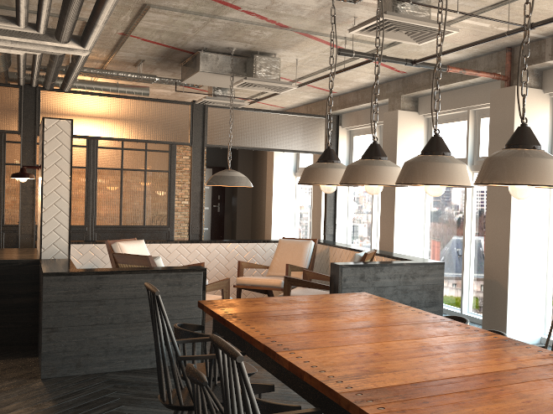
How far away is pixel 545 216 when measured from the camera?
6.87m

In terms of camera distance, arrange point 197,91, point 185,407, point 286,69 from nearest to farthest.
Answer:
point 185,407
point 286,69
point 197,91

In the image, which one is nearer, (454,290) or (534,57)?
(534,57)

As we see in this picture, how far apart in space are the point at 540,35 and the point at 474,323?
3.57 metres

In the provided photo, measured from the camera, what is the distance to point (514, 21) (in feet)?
19.4

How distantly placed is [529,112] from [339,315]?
12.2ft

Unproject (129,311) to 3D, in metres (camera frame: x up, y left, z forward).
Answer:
(-0.86, 1.12, 6.38)

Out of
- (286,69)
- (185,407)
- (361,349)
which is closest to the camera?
(361,349)

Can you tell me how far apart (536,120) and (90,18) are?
13.2ft

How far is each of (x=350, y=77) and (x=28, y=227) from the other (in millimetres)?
4432

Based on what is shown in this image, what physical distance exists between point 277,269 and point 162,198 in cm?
287

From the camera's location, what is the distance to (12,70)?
1162 cm

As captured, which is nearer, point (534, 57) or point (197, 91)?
point (534, 57)

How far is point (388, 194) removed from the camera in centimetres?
964

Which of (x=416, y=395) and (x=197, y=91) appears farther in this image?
(x=197, y=91)

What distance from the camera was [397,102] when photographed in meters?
9.56

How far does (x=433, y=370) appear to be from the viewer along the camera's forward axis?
2810 millimetres

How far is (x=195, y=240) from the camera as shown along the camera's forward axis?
10.2 m

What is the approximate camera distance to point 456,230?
881 centimetres

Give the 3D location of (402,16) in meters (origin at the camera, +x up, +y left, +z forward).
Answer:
(1.33, -0.84, 4.86)

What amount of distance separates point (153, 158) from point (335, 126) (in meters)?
2.70

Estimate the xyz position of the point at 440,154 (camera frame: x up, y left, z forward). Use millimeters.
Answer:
(233, -694, 3022)

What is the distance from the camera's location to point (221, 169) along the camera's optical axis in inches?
720
